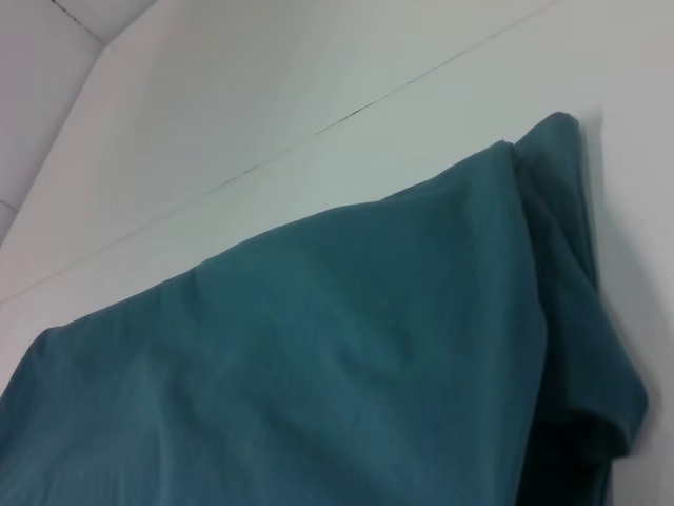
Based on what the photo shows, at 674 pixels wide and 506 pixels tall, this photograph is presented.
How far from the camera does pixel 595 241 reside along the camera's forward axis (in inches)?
10.68

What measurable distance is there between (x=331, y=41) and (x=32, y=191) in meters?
0.666

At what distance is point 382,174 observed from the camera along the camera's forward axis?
0.399 meters

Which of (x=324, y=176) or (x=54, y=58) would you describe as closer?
(x=324, y=176)

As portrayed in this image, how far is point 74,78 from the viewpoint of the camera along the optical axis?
116.4 centimetres

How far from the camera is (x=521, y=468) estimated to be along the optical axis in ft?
0.768

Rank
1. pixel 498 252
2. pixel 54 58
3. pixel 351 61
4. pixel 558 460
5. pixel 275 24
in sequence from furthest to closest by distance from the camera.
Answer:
pixel 54 58 → pixel 275 24 → pixel 351 61 → pixel 498 252 → pixel 558 460

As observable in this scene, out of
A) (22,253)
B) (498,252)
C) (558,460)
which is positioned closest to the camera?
(558,460)

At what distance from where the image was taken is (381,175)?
39.9 cm

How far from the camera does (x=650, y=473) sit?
211 mm

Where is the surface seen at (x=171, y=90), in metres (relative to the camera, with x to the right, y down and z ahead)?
(-0.214, -0.207, 0.800)

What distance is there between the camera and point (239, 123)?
0.597m

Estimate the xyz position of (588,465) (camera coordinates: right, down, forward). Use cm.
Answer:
(8.6, 7.3, 22.6)

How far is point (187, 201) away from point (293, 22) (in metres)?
0.214

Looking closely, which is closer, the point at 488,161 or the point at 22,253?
the point at 488,161

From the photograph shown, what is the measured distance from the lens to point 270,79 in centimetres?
60.4

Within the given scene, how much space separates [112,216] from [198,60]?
22.9cm

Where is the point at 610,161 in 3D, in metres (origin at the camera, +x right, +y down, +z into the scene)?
(0.120, -0.042, 0.288)

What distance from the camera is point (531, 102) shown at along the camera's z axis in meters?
0.343

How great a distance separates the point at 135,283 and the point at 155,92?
374mm

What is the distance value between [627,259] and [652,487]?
0.292 feet

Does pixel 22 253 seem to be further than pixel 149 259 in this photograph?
Yes

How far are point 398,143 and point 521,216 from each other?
5.41 inches
